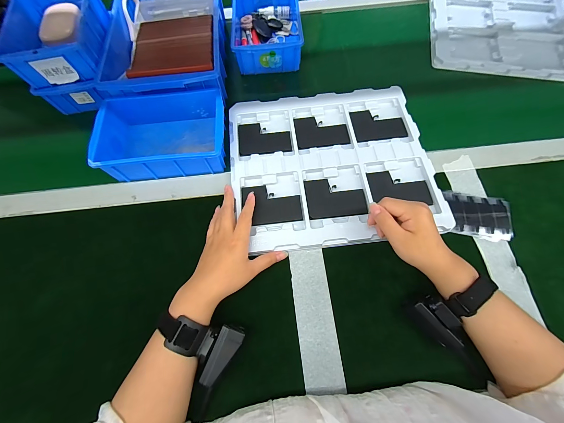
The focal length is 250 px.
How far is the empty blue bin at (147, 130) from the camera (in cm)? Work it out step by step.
Edge pixels: (88, 143), (224, 131)
Actual size ≈ 23.2 cm
Size in the image = √((224 - 88)² + (143 - 131)²) = 137 px
Distance from the camera = focal length × actual size / size in the image = 250 × 23.2 / 137 = 42.3 cm
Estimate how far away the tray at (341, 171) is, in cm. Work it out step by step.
Edge pixels: (230, 182), (431, 161)
Actual size ≈ 33.5 cm
Size in the image = √((431 - 230)² + (182 - 161)²) = 202 px
Distance from the camera = focal length × actual size / size in the image = 250 × 33.5 / 202 = 41.5 cm
